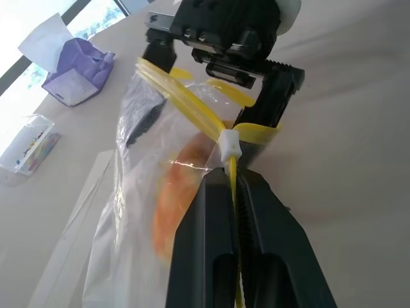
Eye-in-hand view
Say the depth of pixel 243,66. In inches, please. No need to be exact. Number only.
6

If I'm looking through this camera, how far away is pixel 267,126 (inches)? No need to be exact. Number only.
6

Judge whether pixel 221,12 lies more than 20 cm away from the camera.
No

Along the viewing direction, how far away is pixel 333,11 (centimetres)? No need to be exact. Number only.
24

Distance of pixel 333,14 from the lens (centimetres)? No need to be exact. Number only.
24

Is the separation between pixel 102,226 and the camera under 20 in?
Yes

